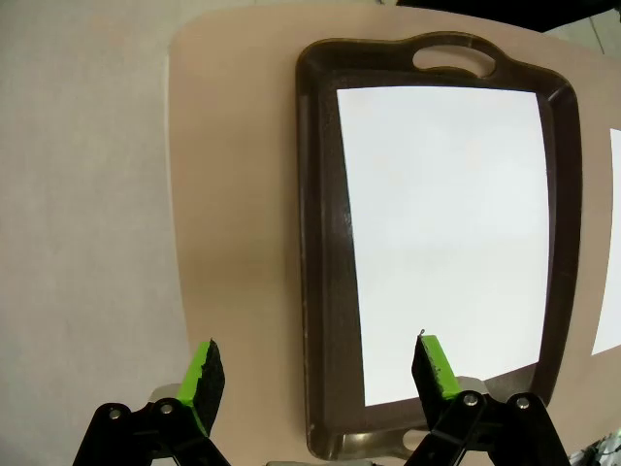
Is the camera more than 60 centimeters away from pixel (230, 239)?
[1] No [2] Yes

1

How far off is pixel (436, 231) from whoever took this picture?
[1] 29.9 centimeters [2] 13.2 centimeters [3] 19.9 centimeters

1

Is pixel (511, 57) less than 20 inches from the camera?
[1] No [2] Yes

2

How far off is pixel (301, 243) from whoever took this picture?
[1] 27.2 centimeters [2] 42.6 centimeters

1

